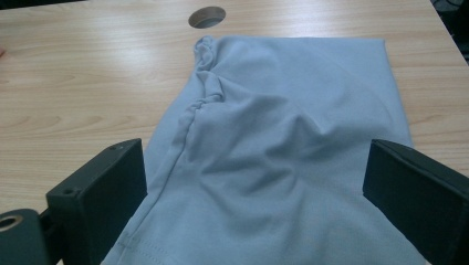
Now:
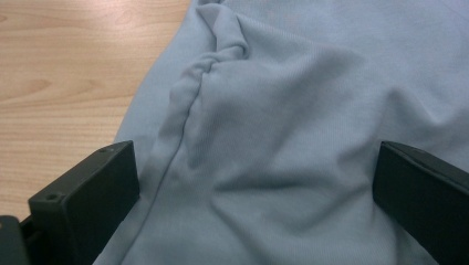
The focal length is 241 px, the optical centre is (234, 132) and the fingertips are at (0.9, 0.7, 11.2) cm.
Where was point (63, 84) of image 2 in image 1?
[110, 118]
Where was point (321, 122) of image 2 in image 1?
[258, 133]
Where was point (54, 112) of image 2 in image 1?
[105, 136]
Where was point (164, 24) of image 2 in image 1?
[177, 80]
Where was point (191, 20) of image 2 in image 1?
[193, 79]
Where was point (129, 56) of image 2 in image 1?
[154, 100]
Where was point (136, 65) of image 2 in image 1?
[159, 106]
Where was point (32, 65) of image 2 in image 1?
[90, 107]
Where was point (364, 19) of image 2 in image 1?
[296, 76]
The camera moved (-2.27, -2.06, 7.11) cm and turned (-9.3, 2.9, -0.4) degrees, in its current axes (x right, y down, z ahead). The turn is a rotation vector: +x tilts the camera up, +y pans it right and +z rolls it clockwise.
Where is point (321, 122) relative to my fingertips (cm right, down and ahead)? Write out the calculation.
In image 1: (258, 133)
Lens distortion: small
With the camera's turn undone = (258, 133) rotated by (9.3, -2.9, 0.4) degrees = (246, 94)
Disparity in x = 246 - 321 = -75 px
Pixels from centre = 246 - 234 = 12 px
Depth = (focal length * move right - pixels from centre * move ahead) / disparity = (241 * (-2.27) - 12 * 7.11) / (-75) = (-547.07 - 85.32) / (-75) = -632.39 / (-75) = 8.4 cm
Right of the camera = (x - centre x) * depth / focal length = (321 - 234) * 8.4 / 241 = 3.0 cm
Down from the camera = (y - centre y) * depth / focal length = (122 - 132) * 8.4 / 241 = -0.3 cm
From the fingertips = (right, down, depth) - fingertips = (3.0, -0.3, 8.4) - (0.9, 0.7, 11.2) = (2.1, -1.0, -2.8) cm
Would the fingertips close on that exact spot? no
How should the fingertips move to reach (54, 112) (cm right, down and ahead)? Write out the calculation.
In image 1: (105, 136)
Lens distortion: small
With the camera's turn undone = (105, 136) rotated by (9.3, -2.9, 0.4) degrees = (87, 95)
Disparity in x = 87 - 54 = 33 px
Pixels from centre = 87 - 234 = -147 px
Depth = (focal length * move right - pixels from centre * move ahead) / disparity = (241 * (-2.27) - (-147) * 7.11) / 33 = (-547.07 - (-1045.17)) / 33 = 498.1 / 33 = 15.1 cm
Right of the camera = (x - centre x) * depth / focal length = (54 - 234) * 15.1 / 241 = -11.3 cm
Down from the camera = (y - centre y) * depth / focal length = (112 - 132) * 15.1 / 241 = -1.3 cm
From the fingertips = (right, down, depth) - fingertips = (-11.3, -1.3, 15.1) - (0.9, 0.7, 11.2) = (-12.2, -2.0, 3.9) cm
Would the fingertips close on that exact spot? no
